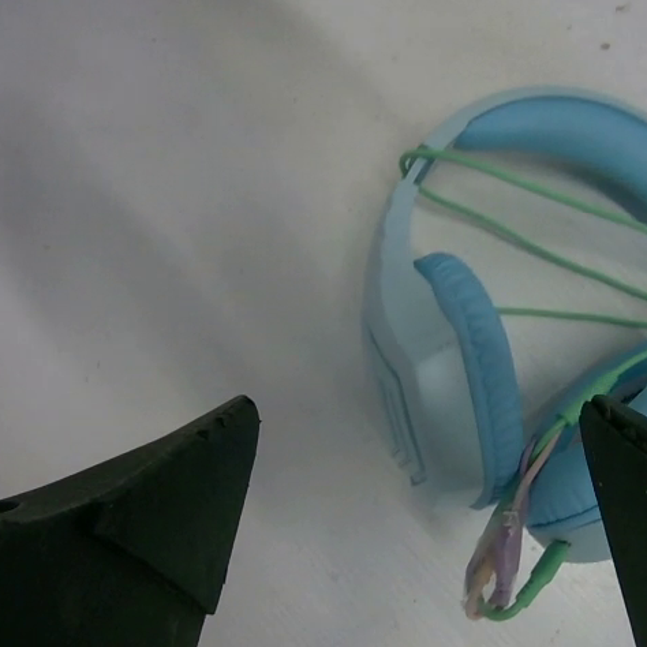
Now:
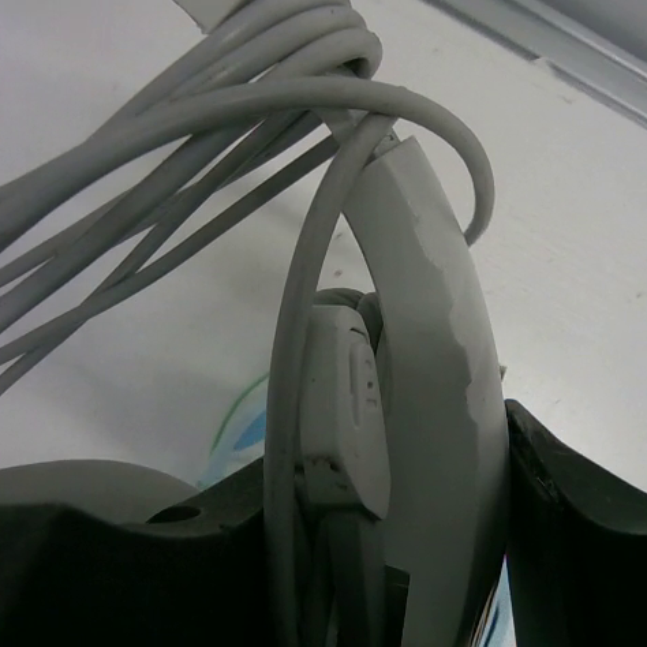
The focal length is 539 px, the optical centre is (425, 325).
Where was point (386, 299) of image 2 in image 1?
moved
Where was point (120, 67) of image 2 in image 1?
out of view
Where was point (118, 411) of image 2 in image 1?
[319, 103]
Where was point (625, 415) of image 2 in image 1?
out of view
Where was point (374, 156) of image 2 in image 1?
moved
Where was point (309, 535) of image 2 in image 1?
on the gripper
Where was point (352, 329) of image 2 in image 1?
moved
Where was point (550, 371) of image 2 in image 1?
out of view
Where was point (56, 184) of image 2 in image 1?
moved
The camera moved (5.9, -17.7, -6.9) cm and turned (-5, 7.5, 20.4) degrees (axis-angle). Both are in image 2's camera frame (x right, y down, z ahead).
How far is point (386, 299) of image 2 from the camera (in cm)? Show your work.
In image 1: it moved, so can't triangulate
Depth ≈ 9.2 cm
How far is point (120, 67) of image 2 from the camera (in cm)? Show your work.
In image 1: out of view, so can't triangulate
Depth ≈ 36.6 cm
